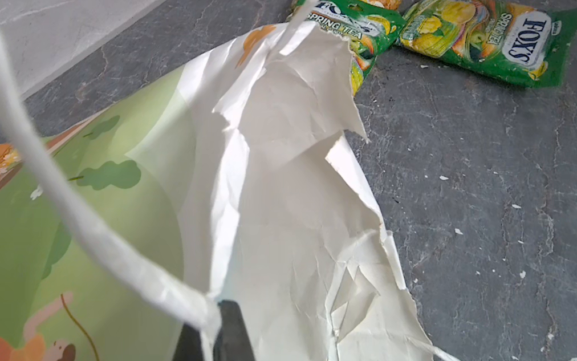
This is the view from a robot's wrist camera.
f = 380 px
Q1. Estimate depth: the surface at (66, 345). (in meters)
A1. 0.119 m.

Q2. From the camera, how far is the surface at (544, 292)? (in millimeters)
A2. 340 mm.

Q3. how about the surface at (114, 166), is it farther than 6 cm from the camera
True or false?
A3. True.

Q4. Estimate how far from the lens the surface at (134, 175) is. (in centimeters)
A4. 14.1 cm.

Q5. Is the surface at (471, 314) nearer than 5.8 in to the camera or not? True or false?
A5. False.

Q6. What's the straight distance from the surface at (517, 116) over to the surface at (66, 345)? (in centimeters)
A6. 45.5 cm.

